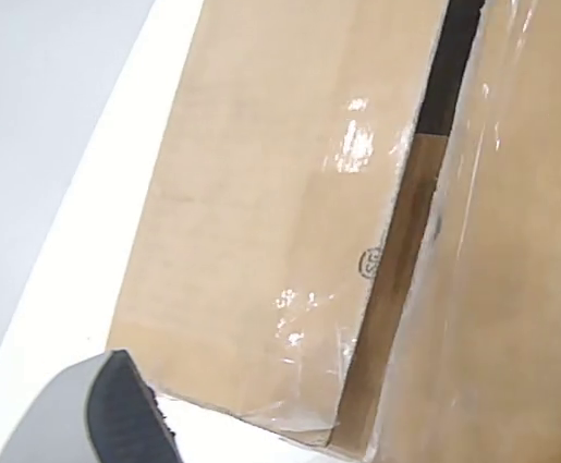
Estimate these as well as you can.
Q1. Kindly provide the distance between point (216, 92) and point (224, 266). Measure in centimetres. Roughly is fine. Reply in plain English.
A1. In the real scene, point (216, 92) and point (224, 266) are separated by 7 centimetres, point to point.

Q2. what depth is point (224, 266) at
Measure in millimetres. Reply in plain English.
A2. Measured from the camera, point (224, 266) is 210 millimetres away.

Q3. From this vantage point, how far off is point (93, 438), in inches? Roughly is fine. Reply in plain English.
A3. From the viewpoint of this photo, point (93, 438) is 4 inches away.

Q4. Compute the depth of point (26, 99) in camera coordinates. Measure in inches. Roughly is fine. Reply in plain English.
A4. Looking through the camera, point (26, 99) is about 69 inches away.

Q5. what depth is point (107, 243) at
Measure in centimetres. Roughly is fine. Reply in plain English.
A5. The z-distance from the camera to point (107, 243) is 49 centimetres.

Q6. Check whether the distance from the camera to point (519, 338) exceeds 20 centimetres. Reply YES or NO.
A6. NO

